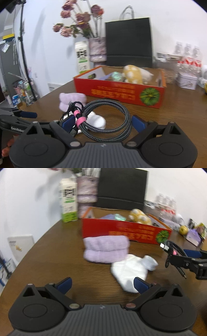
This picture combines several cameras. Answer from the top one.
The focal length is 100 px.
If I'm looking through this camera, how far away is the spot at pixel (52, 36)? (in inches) That's 30.1 inches.
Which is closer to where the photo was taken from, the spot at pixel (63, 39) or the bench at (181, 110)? The bench at (181, 110), it seems.
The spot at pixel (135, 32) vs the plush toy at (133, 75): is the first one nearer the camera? No.
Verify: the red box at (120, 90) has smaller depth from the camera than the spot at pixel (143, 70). Yes.
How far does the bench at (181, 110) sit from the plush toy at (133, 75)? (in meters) About 0.194 meters, straight-line.
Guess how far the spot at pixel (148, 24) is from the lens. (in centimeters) That's 31.8 centimeters.
